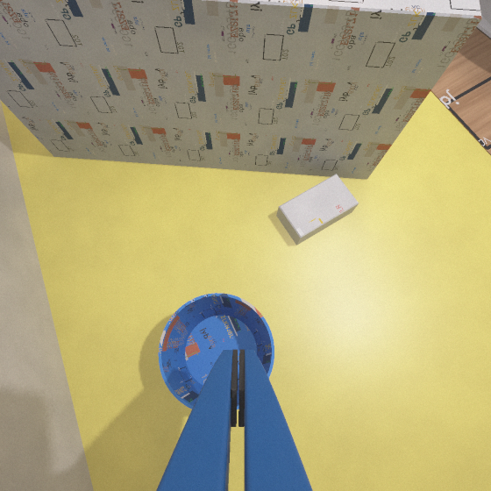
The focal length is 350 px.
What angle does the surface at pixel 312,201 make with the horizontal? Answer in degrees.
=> Around 0 deg.
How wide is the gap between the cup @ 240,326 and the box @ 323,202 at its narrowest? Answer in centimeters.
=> Around 6.5 cm.
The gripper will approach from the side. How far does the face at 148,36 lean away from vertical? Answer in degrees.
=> Around 0 deg.
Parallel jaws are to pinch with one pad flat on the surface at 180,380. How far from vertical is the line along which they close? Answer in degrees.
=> Around 82 deg.
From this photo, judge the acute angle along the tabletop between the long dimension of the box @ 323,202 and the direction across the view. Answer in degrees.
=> Around 31 deg.
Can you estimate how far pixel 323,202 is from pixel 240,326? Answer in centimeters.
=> Around 10.7 cm.
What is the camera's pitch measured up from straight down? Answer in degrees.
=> Around 17 deg.
